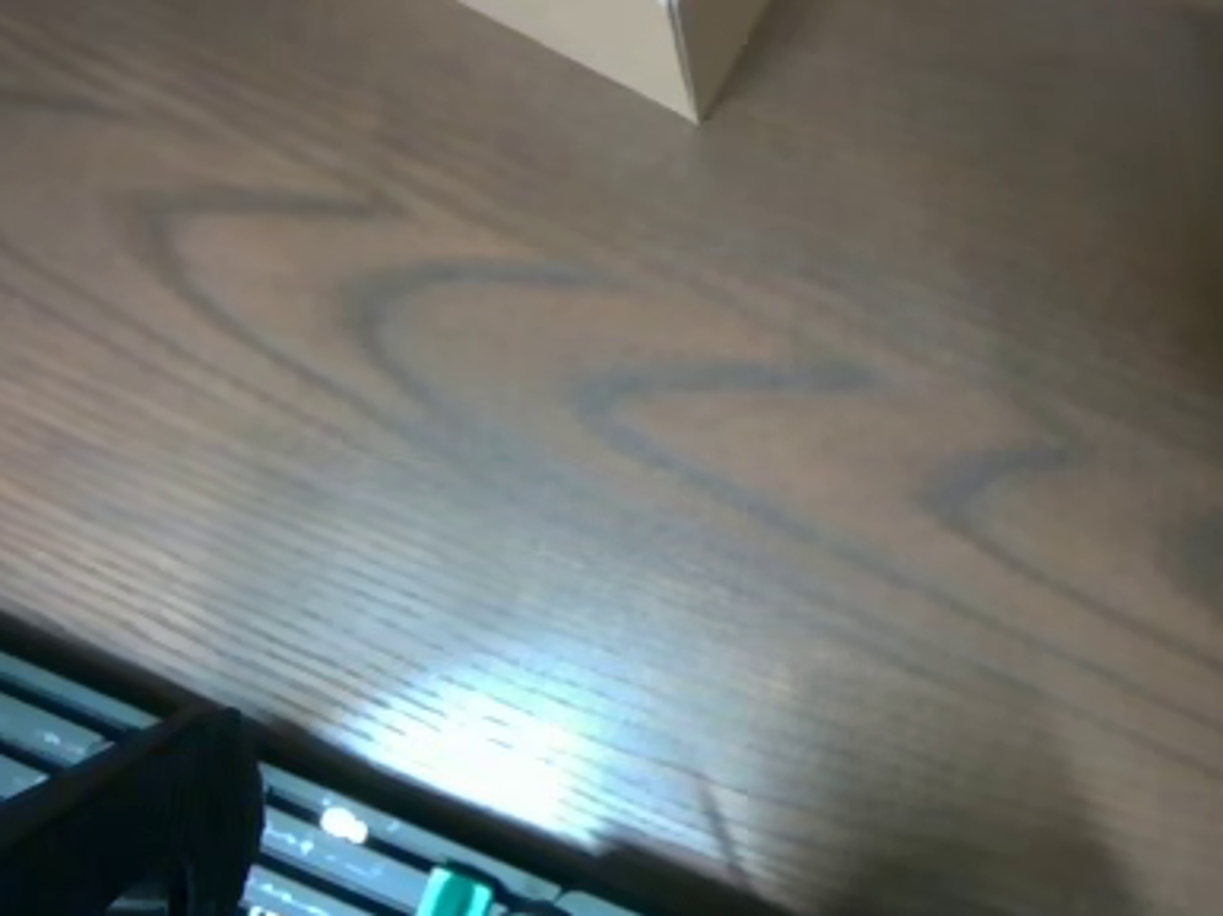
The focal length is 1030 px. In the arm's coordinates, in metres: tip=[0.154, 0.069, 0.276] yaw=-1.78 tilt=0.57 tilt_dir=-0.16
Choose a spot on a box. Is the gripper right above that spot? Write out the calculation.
Box: at (660, 42)
Spot straight below the gripper: (767, 613)
Gap right in the picture ~ -0.035 m
Gap up in the picture ~ 0.190 m
Picture right, in the arm's axes = (cos(yaw), sin(yaw)) = (cos(-1.78), sin(-1.78)) = (-0.208, -0.978)
Picture up, in the arm's axes = (-sin(yaw), cos(yaw)) = (0.978, -0.208)
Move = gap right * picture right + gap up * picture up = -0.035 * (-0.208, -0.978) + 0.190 * (0.978, -0.208) = (0.193, -0.005) m
Goal = tip + move = (0.154, 0.069) + (0.193, -0.005) = (0.347, 0.064) m
Length of the move = sqrt(0.193**2 + (-0.005)**2) = 0.193 m
Lined up (within 0.02 m)? 0.193 >= 0.02, so no
